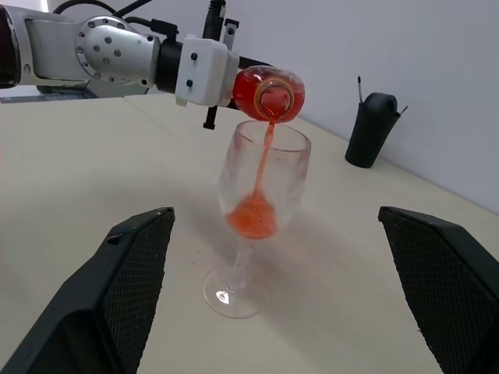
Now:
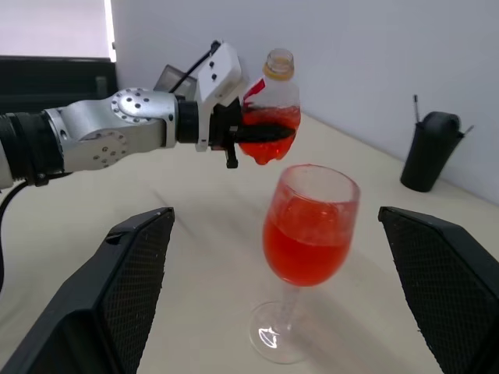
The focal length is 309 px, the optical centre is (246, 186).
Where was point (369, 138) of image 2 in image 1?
[317, 118]
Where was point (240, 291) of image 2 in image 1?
[195, 255]
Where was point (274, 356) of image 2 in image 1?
[229, 311]
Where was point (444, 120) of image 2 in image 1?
[383, 100]
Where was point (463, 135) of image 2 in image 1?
[399, 114]
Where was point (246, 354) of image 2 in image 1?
[202, 311]
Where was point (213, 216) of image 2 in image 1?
[166, 187]
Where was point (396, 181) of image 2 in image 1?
[342, 158]
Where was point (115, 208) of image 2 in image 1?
[60, 179]
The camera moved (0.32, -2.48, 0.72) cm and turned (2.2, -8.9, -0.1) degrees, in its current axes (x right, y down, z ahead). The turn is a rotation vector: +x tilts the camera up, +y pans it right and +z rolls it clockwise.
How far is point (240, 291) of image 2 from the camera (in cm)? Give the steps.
Same point in image 1: (195, 255)
Lens distortion: small
With the camera's turn undone = (195, 255) rotated by (-2.2, 8.9, 0.1) degrees = (243, 267)
Shift in y = 267 − 291 = -24 px
Pixels from centre = 267 − 186 = 81 px
Depth = (focal length × move down − pixels from centre × move ahead) ÷ shift = (309 × (-2.48) − 81 × 0.72) ÷ (-24) = (-766.32 − 58.32) ÷ (-24) = -824.64 ÷ (-24) = 34.4 cm
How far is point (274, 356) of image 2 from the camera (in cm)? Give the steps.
Same point in image 1: (229, 311)
Lens distortion: small
With the camera's turn undone = (229, 311) rotated by (-2.2, 8.9, 0.1) degrees = (277, 326)
Shift in y = 326 − 356 = -30 px
Pixels from centre = 326 − 186 = 140 px
Depth = (focal length × move down − pixels from centre × move ahead) ÷ shift = (309 × (-2.48) − 140 × 0.72) ÷ (-30) = (-766.32 − 100.8) ÷ (-30) = -867.12 ÷ (-30) = 28.9 cm
